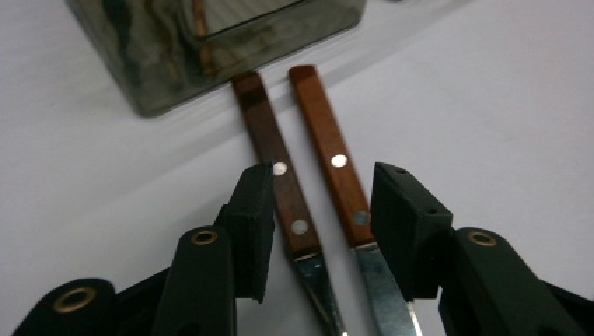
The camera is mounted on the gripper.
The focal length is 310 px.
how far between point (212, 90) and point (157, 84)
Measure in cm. Just about 3.0 centimeters.
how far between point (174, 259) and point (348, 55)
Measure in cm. Just about 16.1 centimeters.
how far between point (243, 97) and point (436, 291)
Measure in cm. Just about 11.7 centimeters.
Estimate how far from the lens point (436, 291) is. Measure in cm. It's 7.5 centimeters away.
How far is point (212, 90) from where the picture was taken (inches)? Its depth is about 6.4 inches.
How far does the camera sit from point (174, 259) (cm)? Depth: 6.1 centimeters.
